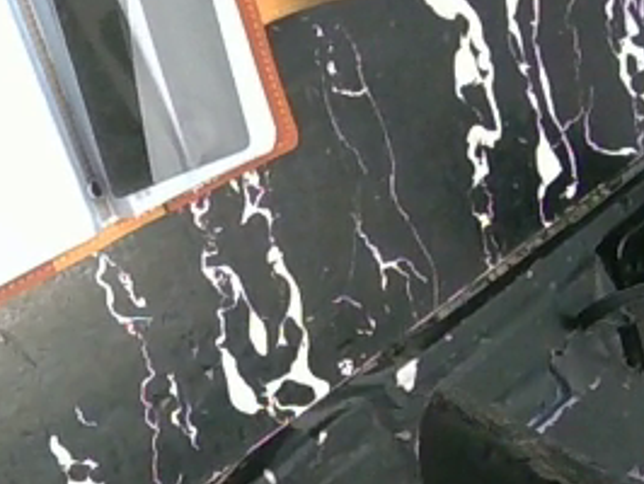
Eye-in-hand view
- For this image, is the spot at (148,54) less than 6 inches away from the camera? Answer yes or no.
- no
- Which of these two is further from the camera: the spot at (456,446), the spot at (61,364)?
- Probably the spot at (61,364).
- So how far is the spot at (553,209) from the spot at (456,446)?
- Estimated: 12.0 inches.
